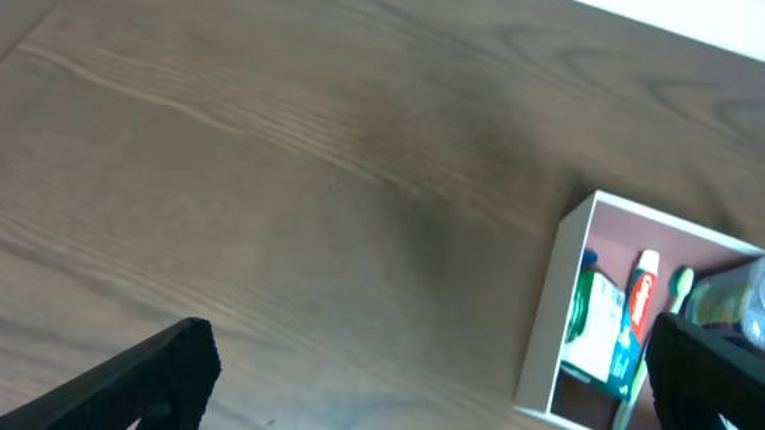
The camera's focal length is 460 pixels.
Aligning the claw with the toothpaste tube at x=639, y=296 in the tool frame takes 21.2cm right and 22.3cm down.
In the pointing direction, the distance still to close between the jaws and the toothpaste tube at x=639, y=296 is 27.4cm.
